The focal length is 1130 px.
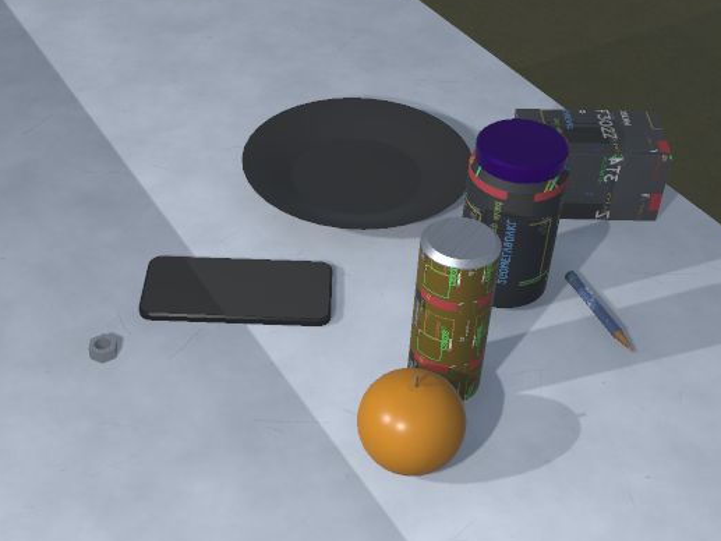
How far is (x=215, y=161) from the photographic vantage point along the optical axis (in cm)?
103.5

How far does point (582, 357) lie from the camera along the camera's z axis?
858mm

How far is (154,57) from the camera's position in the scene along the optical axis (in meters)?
1.175

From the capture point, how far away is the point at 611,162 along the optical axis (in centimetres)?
95.1

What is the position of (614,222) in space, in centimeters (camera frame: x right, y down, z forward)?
(21.7, -4.1, 98.8)

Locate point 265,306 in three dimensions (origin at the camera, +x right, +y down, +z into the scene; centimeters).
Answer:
(-7.3, 2.8, 87.3)

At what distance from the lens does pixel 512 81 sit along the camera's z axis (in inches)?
45.81

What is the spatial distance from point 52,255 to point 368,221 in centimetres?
26.5

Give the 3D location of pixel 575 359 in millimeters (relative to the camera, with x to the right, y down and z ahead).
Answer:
(160, 66, 856)

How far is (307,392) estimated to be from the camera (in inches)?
32.14

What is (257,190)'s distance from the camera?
966 millimetres

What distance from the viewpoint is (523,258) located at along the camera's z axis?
0.857 metres

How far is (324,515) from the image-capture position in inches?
28.86
